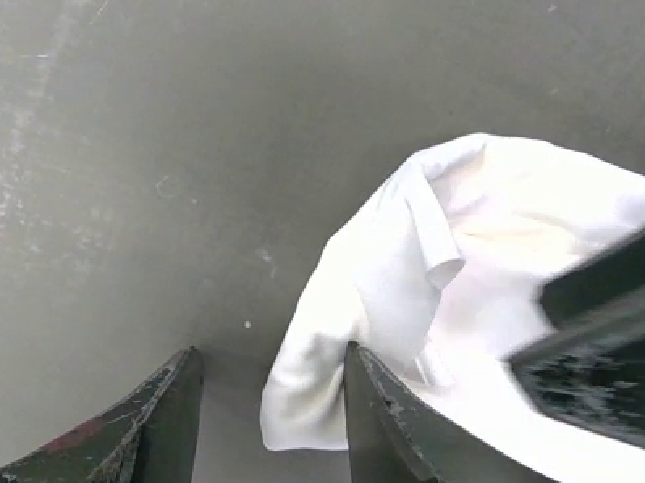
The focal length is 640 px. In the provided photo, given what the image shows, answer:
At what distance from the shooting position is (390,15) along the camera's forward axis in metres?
0.14

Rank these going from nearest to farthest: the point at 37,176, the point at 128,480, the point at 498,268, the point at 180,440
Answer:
the point at 128,480, the point at 180,440, the point at 37,176, the point at 498,268

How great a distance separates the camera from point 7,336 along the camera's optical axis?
0.14 m

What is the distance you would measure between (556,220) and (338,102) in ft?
0.19

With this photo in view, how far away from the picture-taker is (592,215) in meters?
0.15

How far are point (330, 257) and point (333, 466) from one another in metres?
0.06

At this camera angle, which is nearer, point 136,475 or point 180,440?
point 136,475

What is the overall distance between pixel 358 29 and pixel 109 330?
0.09 metres

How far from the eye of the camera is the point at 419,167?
5.46 inches

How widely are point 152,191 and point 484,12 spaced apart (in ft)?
0.27

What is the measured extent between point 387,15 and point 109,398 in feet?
0.35

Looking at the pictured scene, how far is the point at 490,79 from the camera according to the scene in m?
0.14

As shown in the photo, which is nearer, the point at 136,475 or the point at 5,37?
the point at 136,475

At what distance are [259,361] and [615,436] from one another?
0.08 m

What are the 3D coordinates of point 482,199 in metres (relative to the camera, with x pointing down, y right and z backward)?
(-0.010, 0.037, -0.149)

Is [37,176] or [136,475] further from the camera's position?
[37,176]

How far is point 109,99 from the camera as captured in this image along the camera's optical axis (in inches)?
5.08

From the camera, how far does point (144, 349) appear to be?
145 mm

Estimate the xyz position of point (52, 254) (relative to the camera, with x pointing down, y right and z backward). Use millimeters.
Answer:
(3, -59, -135)

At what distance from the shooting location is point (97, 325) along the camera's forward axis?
14.2 centimetres

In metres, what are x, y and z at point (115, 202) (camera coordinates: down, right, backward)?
(-0.008, -0.045, -0.135)

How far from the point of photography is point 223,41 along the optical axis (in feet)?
0.43

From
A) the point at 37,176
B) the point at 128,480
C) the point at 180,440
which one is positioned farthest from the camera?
the point at 37,176
